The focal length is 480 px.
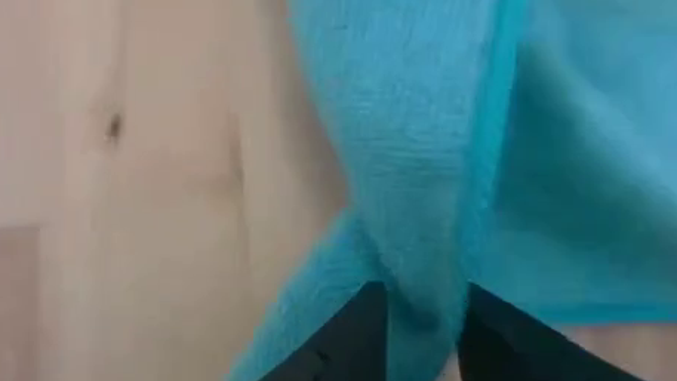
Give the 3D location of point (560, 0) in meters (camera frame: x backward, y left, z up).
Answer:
(-0.144, -0.068, 0.058)

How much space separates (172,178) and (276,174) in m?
0.03

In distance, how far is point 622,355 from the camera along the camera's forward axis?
0.12m

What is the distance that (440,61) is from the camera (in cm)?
12.3

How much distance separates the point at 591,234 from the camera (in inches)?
5.01

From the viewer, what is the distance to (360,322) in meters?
0.08

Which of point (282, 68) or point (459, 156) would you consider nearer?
point (459, 156)

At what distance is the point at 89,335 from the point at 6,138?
0.06m

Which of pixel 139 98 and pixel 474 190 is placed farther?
pixel 139 98

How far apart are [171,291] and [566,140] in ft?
0.37

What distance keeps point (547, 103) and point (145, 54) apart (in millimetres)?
114

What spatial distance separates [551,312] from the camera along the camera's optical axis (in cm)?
12.1

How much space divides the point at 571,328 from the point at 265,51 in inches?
4.48

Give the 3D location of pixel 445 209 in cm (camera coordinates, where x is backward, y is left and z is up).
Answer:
(-11.4, -2.6, -0.5)

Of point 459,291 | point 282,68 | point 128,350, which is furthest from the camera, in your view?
point 282,68

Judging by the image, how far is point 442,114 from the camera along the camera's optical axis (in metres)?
0.12

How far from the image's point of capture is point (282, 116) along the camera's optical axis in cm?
13.7

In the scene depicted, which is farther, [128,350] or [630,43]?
[630,43]

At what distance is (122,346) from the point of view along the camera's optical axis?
121 millimetres

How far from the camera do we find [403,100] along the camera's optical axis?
0.12 m

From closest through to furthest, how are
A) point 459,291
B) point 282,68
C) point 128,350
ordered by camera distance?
point 459,291, point 128,350, point 282,68

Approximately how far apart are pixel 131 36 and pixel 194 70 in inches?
0.84

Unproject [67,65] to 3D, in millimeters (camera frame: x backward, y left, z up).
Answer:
(-141, 75, 34)
